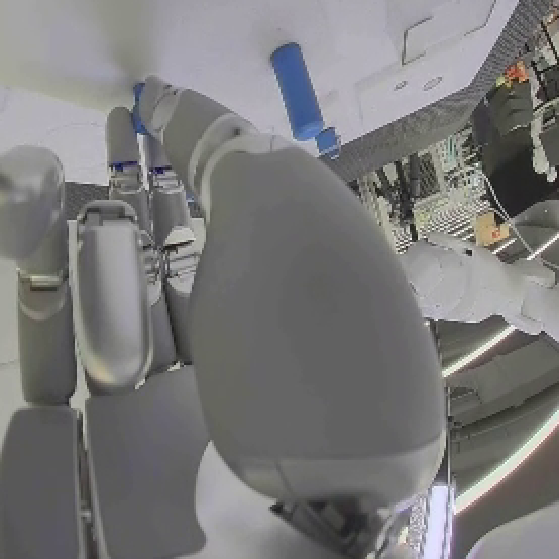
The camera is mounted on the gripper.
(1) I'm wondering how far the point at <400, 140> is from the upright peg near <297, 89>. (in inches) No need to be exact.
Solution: 16 inches
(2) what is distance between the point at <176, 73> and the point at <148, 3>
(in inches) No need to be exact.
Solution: 2 inches
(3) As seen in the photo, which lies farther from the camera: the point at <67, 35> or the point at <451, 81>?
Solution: the point at <451, 81>
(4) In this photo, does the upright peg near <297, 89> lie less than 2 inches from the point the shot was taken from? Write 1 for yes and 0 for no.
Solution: 0
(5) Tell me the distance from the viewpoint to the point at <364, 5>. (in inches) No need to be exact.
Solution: 4 inches
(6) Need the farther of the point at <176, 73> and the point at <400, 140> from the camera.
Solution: the point at <400, 140>
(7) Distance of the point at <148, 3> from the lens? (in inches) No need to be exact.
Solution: 3 inches
